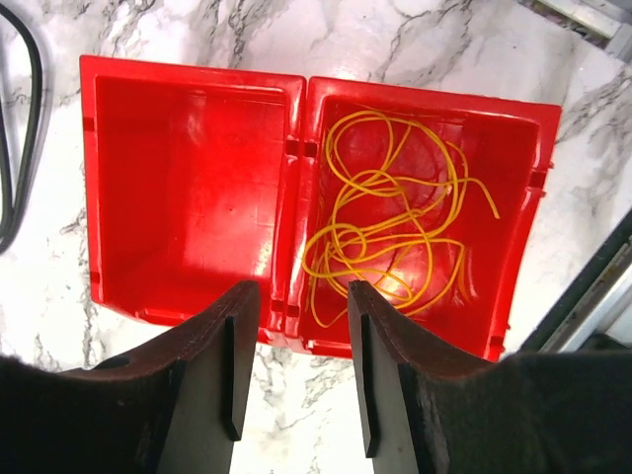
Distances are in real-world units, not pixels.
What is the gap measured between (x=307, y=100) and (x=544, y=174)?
120mm

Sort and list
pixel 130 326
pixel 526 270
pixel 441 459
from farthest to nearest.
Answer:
pixel 130 326 → pixel 526 270 → pixel 441 459

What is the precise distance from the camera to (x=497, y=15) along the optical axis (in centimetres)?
23.8

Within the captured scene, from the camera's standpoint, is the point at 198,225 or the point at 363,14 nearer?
the point at 363,14

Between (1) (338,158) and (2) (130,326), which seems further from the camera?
(2) (130,326)

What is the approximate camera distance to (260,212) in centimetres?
28.9

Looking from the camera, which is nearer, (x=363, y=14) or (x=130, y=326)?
(x=363, y=14)

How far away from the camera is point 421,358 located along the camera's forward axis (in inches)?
2.92

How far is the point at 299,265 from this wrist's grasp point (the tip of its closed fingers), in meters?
0.063

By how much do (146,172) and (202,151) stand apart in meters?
0.045

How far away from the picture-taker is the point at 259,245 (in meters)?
0.295

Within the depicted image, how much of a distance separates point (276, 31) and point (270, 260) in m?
0.160

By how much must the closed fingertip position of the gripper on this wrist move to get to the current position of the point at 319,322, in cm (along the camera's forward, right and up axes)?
(11.0, 0.7, -3.6)

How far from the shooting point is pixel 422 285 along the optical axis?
28.4cm

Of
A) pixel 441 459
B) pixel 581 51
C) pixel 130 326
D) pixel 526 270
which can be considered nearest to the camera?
pixel 441 459

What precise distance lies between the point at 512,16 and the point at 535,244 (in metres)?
0.150

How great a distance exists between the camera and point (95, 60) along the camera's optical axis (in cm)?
19.8

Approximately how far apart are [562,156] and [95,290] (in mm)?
311

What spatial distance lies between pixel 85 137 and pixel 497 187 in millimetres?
226

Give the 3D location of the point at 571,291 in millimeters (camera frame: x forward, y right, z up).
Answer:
(278, 183, -38)

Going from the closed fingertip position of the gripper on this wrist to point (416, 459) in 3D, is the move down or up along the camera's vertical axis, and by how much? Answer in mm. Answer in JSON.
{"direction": "down", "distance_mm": 17}

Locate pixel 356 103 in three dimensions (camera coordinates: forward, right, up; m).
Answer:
(0.188, 0.019, 0.066)

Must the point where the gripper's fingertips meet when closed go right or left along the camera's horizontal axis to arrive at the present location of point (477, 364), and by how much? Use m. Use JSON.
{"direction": "right", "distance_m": 0.035}

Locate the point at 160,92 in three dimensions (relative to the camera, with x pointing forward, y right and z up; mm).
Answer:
(241, -99, 92)

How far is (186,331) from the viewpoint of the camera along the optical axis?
0.093 metres

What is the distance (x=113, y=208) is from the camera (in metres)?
0.230

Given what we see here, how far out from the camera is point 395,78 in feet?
0.835
